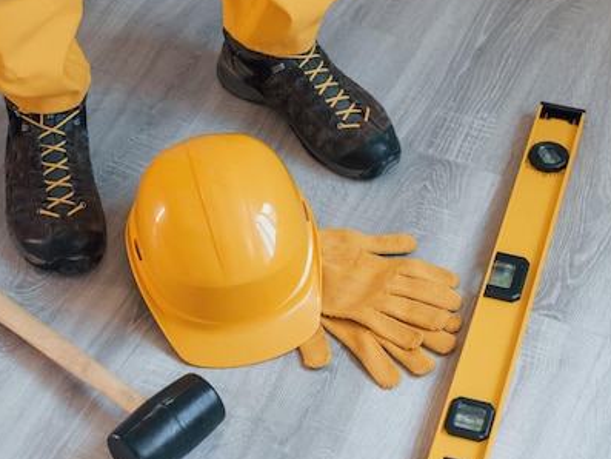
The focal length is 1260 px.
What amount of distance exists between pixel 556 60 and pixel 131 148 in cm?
79

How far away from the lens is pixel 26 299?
1896 millimetres

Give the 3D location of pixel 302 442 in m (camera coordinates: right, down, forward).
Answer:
(0.00, 0.29, 1.71)

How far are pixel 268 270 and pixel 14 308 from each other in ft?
1.26

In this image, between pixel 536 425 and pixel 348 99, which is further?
pixel 348 99

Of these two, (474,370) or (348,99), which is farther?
(348,99)

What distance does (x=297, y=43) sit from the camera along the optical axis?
2061mm

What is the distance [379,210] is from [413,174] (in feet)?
0.34

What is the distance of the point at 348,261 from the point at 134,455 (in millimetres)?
481

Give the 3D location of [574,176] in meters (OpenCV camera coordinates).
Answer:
(0.44, -0.09, 2.07)

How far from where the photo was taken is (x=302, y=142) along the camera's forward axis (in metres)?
2.11

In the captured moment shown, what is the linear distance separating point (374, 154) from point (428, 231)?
0.16 meters

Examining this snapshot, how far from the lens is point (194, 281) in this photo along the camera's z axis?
1.73m

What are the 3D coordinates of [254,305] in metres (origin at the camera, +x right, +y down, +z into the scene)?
(-0.07, 0.11, 1.77)

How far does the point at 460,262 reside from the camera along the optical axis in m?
1.94

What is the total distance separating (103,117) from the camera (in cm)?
218

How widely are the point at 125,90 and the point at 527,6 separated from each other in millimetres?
784

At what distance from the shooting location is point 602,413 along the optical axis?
1.74 m

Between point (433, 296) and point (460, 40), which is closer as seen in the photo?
point (433, 296)

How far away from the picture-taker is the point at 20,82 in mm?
1847

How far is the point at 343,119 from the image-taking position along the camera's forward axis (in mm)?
2062
